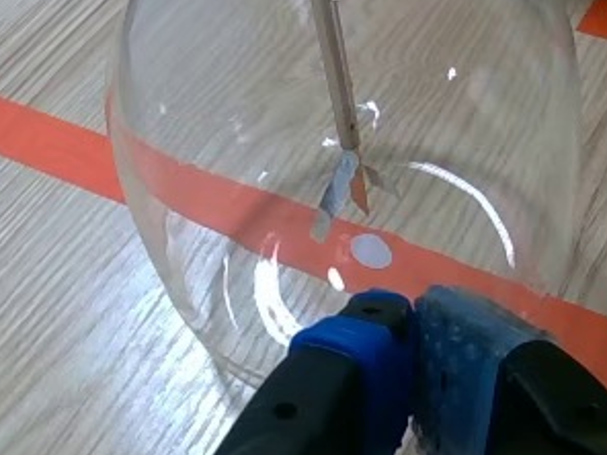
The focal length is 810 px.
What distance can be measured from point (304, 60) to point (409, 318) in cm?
4.4

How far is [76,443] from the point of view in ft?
0.62

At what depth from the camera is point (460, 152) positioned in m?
0.14

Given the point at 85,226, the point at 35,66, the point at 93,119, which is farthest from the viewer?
the point at 35,66

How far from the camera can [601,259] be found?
0.649 feet

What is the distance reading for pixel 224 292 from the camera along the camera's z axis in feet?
0.51

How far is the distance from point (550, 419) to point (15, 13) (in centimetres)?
26.3

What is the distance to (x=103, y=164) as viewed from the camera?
0.24m

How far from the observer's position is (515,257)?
162mm

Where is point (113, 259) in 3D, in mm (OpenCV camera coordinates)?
(-51, 9, 221)

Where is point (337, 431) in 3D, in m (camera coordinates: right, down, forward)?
(0.004, 0.026, 0.102)

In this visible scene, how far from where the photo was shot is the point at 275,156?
5.25 inches

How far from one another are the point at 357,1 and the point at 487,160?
40 millimetres

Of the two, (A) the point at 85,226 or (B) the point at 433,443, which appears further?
(A) the point at 85,226

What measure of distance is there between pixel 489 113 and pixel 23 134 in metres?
0.17

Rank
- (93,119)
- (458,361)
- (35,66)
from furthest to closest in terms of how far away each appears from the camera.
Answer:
1. (35,66)
2. (93,119)
3. (458,361)

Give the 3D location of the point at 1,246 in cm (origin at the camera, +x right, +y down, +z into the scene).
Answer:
(-8.4, 0.6, 23.0)

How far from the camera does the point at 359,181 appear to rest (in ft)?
0.45

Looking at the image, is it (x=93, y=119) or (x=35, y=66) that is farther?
(x=35, y=66)

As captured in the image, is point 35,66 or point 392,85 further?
point 35,66

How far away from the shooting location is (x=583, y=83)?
0.24 metres

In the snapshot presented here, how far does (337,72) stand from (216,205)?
33mm

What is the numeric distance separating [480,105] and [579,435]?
66 millimetres
